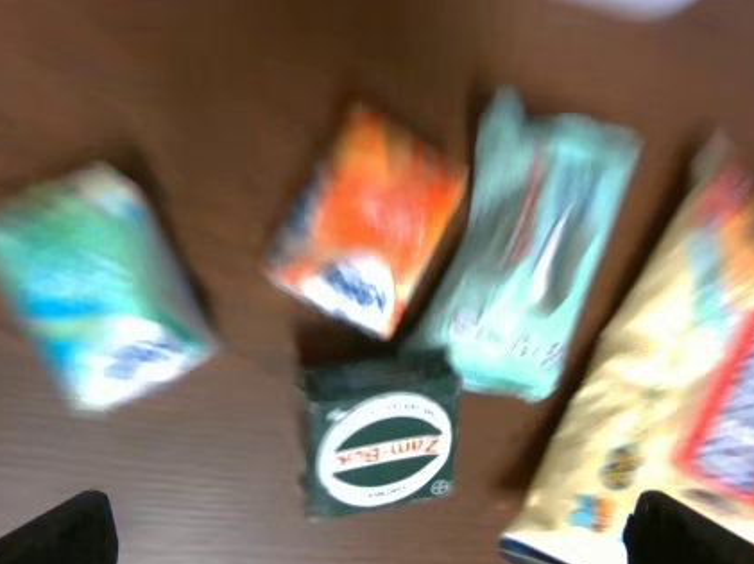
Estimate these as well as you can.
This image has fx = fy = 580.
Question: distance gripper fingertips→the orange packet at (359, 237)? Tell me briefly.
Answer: The separation between the fingertips and the orange packet at (359, 237) measures 14.0 cm.

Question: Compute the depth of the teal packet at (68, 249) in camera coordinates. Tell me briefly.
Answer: The teal packet at (68, 249) appears at a camera distance of 19.0 cm.

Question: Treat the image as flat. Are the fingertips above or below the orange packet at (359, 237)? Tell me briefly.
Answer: In the image, the fingertips are below the orange packet at (359, 237).

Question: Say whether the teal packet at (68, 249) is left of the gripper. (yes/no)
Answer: yes

